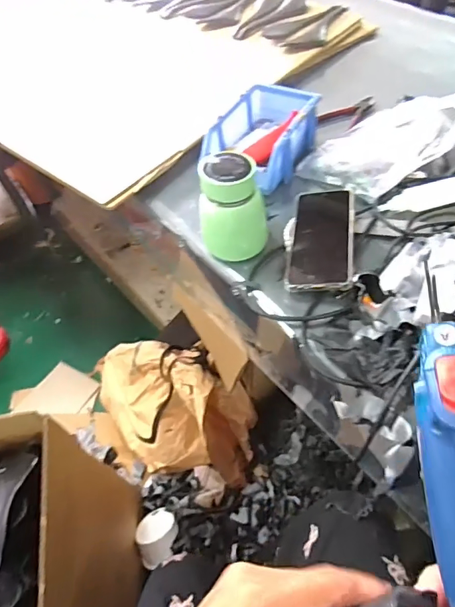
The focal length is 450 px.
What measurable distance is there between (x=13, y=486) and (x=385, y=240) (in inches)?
27.10

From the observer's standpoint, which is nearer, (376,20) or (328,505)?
(328,505)

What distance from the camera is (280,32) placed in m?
0.895

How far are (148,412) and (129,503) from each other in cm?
21.5

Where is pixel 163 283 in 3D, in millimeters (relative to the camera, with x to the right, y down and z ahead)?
(-196, -67, 1423)

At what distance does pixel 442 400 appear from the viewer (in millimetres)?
182

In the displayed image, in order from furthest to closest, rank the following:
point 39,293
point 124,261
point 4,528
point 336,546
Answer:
point 39,293, point 124,261, point 4,528, point 336,546

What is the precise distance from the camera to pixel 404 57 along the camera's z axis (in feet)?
2.792

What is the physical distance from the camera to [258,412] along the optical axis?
1.083 m

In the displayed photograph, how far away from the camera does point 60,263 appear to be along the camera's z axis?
6.281 feet

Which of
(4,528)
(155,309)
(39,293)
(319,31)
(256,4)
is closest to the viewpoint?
(4,528)

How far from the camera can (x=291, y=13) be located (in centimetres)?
93.8

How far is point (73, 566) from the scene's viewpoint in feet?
2.416

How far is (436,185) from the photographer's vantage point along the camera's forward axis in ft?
1.886

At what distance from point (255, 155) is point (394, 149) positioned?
206mm

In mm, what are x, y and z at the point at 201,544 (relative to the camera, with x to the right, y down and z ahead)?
(-53, 536, 1044)

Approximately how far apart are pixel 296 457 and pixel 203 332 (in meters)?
0.361

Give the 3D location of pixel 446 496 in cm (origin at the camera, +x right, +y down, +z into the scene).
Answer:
(9.2, 8.1, 18.8)

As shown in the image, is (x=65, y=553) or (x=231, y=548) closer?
(x=65, y=553)

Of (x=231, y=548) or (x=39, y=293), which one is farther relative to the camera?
(x=39, y=293)

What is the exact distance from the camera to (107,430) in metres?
1.383

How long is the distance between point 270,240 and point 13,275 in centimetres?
161.3

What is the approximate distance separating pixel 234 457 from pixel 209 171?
78.2 centimetres
